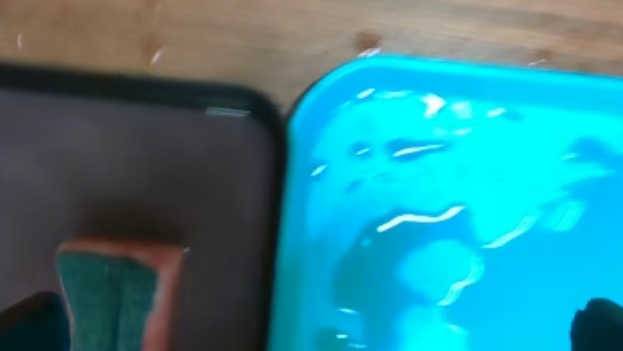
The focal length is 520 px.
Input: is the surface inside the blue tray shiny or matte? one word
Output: shiny
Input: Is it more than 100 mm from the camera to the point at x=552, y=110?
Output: Yes
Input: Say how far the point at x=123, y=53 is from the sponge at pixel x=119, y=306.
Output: 122 mm
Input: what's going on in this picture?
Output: a dark tray holding a green and reddish sponge sits next to a bright blue tray with a wet surface, both on a wooden surface, with dark gripper tips at the bottom corners.
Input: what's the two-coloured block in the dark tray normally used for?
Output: scrubbing and cleaning dishes
